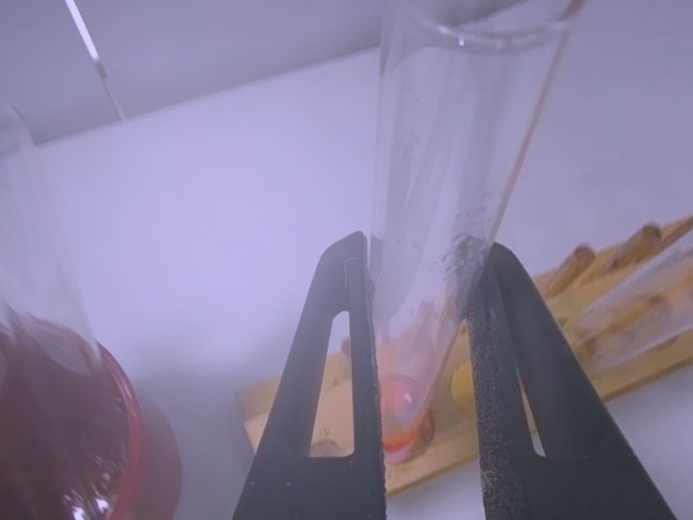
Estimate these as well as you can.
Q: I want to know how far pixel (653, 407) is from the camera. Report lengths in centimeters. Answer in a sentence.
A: Pixel (653, 407) sits 28.3cm from the camera.
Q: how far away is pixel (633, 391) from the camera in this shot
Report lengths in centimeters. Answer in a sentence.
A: Pixel (633, 391) appears at a camera distance of 28.6cm.
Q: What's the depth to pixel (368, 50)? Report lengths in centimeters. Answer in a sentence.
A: Pixel (368, 50) appears at a camera distance of 36.8cm.
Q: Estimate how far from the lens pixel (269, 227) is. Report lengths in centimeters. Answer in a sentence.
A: Pixel (269, 227) sits 31.4cm from the camera.
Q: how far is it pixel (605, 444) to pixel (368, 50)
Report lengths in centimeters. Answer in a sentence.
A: As the crow flies, pixel (605, 444) to pixel (368, 50) is 32.1cm.
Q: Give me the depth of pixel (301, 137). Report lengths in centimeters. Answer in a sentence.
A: The camera sees pixel (301, 137) at a depth of 33.6cm.
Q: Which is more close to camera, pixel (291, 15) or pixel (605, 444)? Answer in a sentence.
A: Of pixel (291, 15) and pixel (605, 444), the one in front from the camera's view is pixel (605, 444).
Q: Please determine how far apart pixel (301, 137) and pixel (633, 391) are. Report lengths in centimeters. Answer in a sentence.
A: Measured in 3D, the distance from pixel (301, 137) to pixel (633, 391) is 20.0cm.
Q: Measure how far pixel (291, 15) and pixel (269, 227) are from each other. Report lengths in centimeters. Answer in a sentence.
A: Pixel (291, 15) and pixel (269, 227) sit about 10.7cm from each other.
